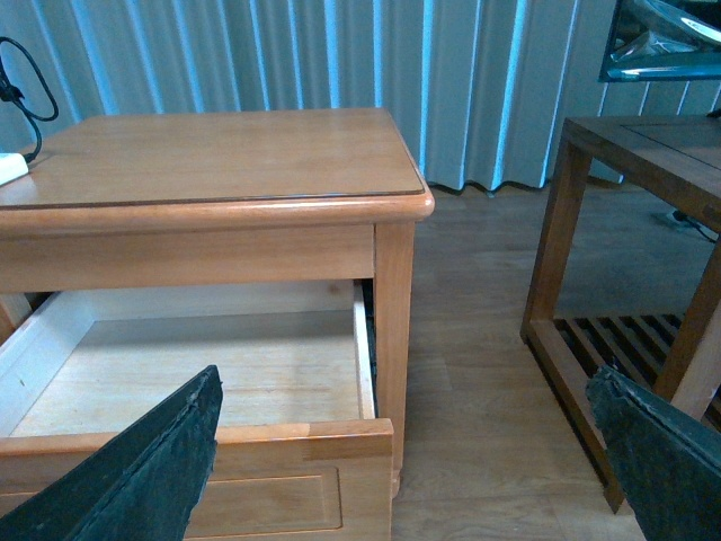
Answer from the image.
You point straight at the drawer at (282, 450) after moving 6.1 centimeters to the left and 17.9 centimeters down.
Looking down the gripper's axis, the fingertips are behind the drawer at (282, 450) by 12.3 centimeters.
